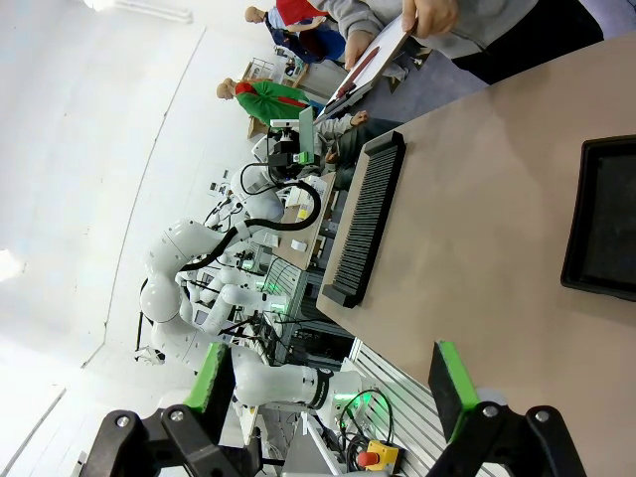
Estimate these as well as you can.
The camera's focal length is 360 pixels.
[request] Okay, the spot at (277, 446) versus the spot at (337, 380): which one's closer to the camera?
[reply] spot at (337, 380)
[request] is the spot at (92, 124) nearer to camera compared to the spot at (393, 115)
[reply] nope
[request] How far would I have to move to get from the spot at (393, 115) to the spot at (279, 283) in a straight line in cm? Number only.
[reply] 199
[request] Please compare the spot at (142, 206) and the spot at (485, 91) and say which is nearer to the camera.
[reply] spot at (485, 91)
